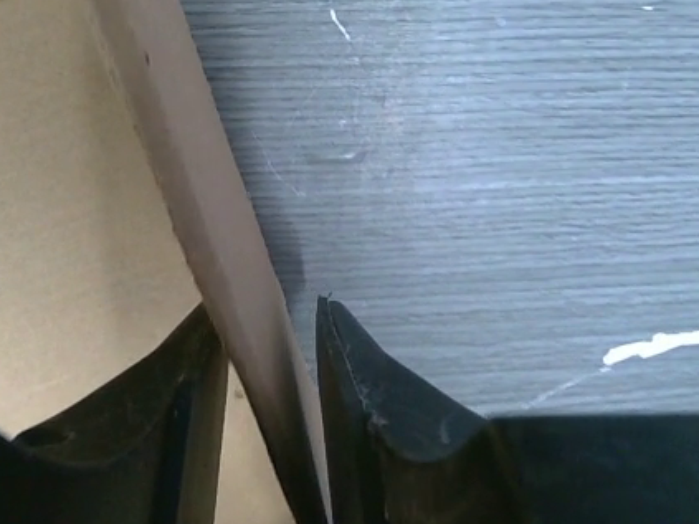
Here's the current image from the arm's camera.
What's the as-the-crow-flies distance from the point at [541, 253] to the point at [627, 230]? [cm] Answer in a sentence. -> The segment joining the point at [541, 253] and the point at [627, 230] has a length of 2.4 cm.
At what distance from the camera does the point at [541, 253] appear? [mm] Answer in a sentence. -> The point at [541, 253] is at a depth of 178 mm.
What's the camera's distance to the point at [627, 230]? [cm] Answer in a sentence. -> From the viewpoint of this photo, the point at [627, 230] is 18.0 cm away.
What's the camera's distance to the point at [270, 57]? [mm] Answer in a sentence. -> The distance from the camera to the point at [270, 57] is 142 mm.
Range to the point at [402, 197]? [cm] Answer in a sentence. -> The z-distance from the camera to the point at [402, 197] is 16.3 cm.
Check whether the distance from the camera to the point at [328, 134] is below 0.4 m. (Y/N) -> Y.
